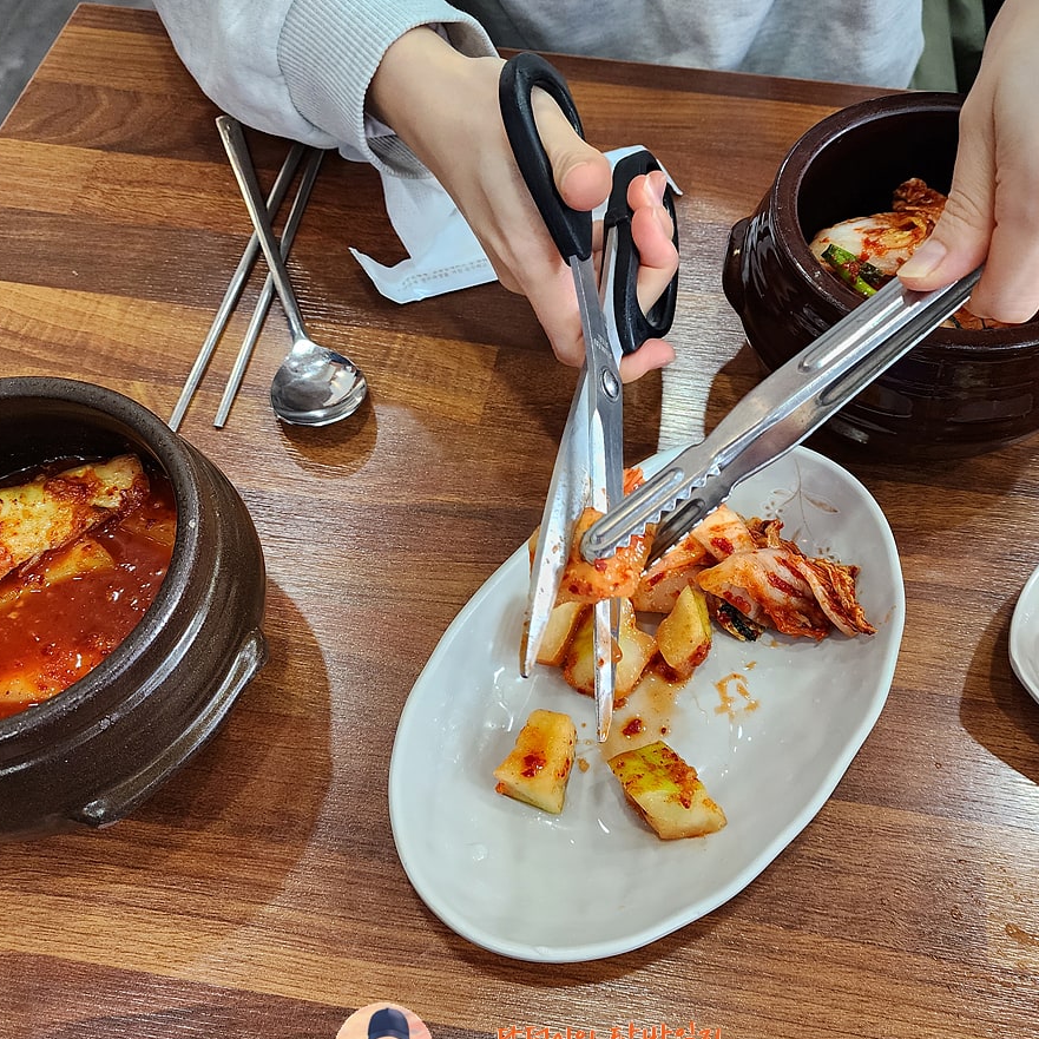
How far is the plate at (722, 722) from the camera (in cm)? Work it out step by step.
Edges: (388, 800), (905, 621)
Physical span ≈ 19.9 cm
Apparent span = √((905 − 388)² + (800 − 621)²) = 547 px
Focal length ≈ 1130 px
Depth = focal length × physical span ÷ apparent span = 1130 × 19.9 ÷ 547 = 41.1 cm
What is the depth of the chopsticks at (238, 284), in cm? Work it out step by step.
Edges: (301, 146), (179, 429)
Physical span ≈ 14.8 cm
Apparent span = √((301 − 179)² + (429 − 146)²) = 308 px
Depth = focal length × physical span ÷ apparent span = 1130 × 14.8 ÷ 308 = 54.3 cm
